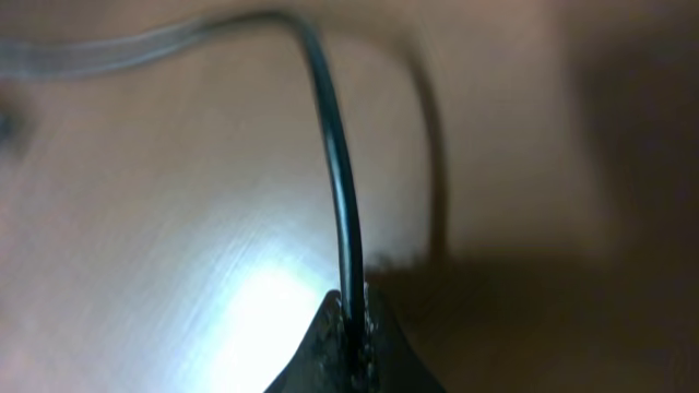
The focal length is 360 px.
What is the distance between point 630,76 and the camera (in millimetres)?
95

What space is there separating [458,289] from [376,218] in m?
0.031

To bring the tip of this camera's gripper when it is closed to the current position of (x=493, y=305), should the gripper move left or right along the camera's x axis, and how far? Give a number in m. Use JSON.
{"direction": "right", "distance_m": 0.041}

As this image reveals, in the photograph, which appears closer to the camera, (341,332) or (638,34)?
(341,332)

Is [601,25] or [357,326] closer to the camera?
[357,326]

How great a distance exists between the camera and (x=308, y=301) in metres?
0.109

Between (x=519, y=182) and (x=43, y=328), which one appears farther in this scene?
(x=43, y=328)

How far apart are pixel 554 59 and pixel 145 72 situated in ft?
0.445

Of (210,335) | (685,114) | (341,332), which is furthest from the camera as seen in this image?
(210,335)

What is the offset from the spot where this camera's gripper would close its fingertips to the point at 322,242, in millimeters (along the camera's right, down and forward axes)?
(-7, -20, 15)

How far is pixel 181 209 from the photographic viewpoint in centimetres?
12.1

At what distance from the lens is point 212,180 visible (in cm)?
11.9

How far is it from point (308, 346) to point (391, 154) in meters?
0.062

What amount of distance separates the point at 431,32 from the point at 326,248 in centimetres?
7.3

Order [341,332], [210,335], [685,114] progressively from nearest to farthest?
1. [341,332]
2. [685,114]
3. [210,335]

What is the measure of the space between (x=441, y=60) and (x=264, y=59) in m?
0.058

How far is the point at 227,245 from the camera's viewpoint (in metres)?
0.116

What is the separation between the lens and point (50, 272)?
0.131 m

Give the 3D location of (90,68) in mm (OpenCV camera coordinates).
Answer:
(-98, -49, 135)

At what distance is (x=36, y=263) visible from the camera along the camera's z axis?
0.133 m

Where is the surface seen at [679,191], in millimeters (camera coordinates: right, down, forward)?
(86, -1, 90)

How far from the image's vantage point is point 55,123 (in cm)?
13.6

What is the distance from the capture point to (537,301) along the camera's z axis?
0.312ft

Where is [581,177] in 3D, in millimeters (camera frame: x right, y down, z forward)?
(64, -5, 95)

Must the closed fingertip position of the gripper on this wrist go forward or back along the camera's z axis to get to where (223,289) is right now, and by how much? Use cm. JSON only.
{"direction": "forward", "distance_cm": 2.0}

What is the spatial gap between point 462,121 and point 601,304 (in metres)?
0.061

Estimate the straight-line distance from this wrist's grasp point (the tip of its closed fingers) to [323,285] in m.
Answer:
0.017
